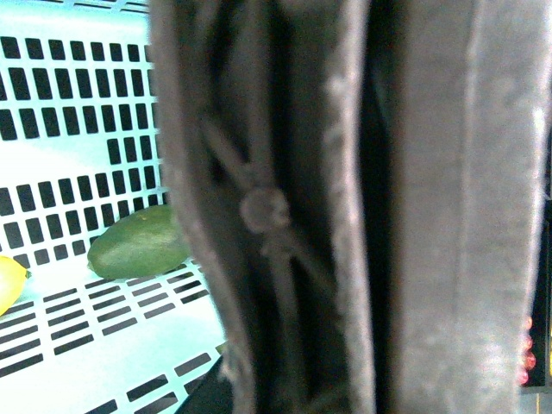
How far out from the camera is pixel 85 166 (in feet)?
0.891

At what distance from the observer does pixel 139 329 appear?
0.240 meters

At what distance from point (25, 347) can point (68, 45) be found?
0.207 meters

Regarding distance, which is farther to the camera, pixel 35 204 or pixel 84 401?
pixel 35 204

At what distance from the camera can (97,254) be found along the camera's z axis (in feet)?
0.933

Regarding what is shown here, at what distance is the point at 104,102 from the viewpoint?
26.5 centimetres

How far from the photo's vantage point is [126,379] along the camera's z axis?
205 mm

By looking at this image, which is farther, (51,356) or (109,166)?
(109,166)

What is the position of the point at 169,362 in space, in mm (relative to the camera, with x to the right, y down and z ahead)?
(-67, 95, 216)

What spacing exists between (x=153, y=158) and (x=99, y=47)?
0.092 metres

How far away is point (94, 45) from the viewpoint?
0.810 ft

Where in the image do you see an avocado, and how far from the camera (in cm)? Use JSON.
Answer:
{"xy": [139, 244], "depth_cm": 28.2}

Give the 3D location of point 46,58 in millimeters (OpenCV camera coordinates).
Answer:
(-156, -105, 233)

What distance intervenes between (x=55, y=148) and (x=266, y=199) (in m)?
0.251

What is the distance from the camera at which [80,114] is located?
0.845 ft

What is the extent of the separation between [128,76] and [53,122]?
6.5cm

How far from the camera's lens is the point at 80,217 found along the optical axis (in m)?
0.280
